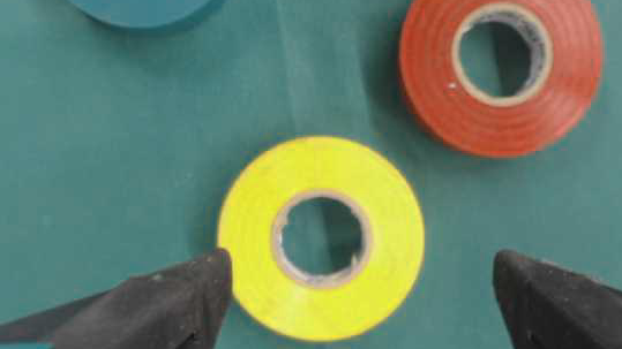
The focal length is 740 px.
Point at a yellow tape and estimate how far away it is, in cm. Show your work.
Position in the image: (319, 309)
Opposite edges: (292, 140), (353, 335)
Size in pixels = √((353 − 292)² + (335 − 140)²) = 204 px
Actual size ≈ 7.5 cm
Depth = focal length × actual size / size in pixels = 740 × 7.5 / 204 = 27.2 cm
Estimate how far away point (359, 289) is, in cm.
27.0
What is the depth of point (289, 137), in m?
0.28
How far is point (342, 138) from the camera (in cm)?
28.5
